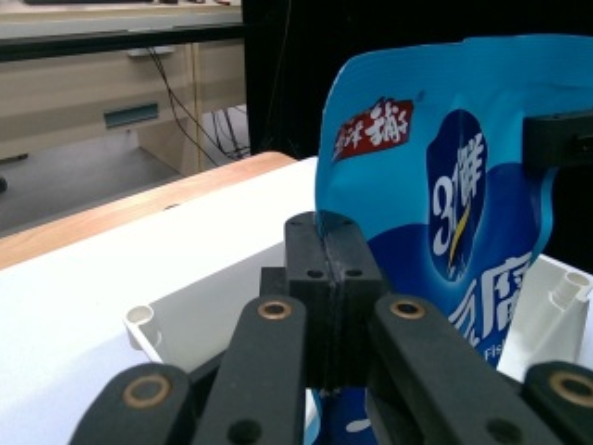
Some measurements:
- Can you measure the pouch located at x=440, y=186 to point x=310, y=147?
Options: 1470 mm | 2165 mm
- 1470 mm
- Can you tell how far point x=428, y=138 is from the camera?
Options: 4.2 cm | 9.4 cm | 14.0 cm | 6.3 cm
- 14.0 cm
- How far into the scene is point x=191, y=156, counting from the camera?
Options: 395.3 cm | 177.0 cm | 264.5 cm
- 177.0 cm
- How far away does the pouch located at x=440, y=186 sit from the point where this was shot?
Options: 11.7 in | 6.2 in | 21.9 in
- 6.2 in
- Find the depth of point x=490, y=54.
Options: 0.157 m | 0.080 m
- 0.157 m
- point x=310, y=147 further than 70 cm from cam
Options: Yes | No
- Yes
